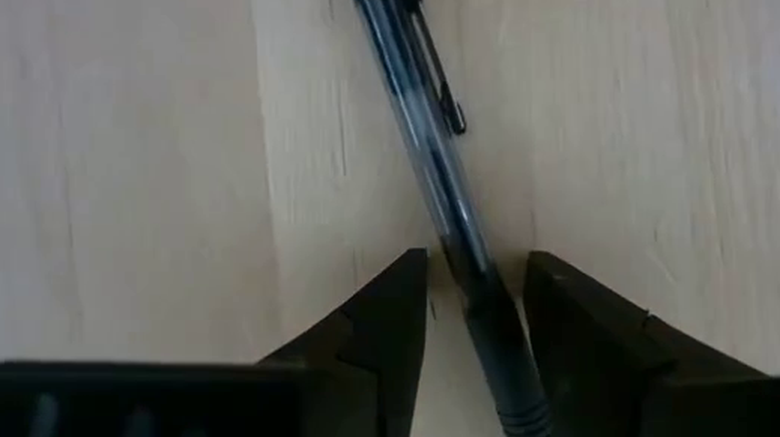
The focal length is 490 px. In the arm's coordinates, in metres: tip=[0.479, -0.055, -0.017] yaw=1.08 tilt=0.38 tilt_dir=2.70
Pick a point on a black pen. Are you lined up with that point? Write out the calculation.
Black pen: at (423, 167)
Spot straight below the gripper: (474, 272)
Gap right in the image ≈ -0.011 m
Gap up in the image ≈ 0.023 m
Image right, in the arm's axes = (cos(yaw), sin(yaw)) = (cos(1.08), sin(1.08)) = (0.471, 0.882)
Image up, in the arm's axes = (-sin(yaw), cos(yaw)) = (-0.882, 0.471)
Move = gap right × image right + gap up × image up = -0.011 × (0.471, 0.882) + 0.023 × (-0.882, 0.471) = (-0.025, 0.001) m
New position = tip + move = (0.479, -0.055) + (-0.025, 0.001) = (0.454, -0.054) m
Distance to move = √((-0.025)² + 0.001²) = 0.025 m
Lined up (within 0.02 m)? 0.025 ≥ 0.02, so no
